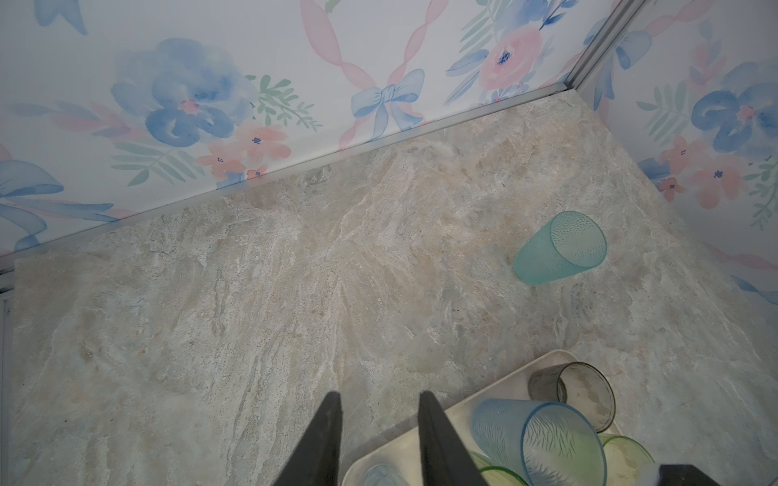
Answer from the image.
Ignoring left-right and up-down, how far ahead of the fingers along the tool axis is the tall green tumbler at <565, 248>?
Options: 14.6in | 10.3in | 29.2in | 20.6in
10.3in

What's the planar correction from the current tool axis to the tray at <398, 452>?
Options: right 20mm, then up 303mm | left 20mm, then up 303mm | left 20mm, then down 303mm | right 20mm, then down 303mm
right 20mm, then down 303mm

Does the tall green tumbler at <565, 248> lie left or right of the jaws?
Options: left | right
right

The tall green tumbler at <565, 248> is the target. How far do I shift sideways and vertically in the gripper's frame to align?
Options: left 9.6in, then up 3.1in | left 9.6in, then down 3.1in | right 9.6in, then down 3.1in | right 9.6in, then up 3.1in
right 9.6in, then down 3.1in

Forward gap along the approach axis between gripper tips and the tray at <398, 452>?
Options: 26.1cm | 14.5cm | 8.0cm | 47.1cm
14.5cm

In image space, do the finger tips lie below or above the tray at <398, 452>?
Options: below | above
above

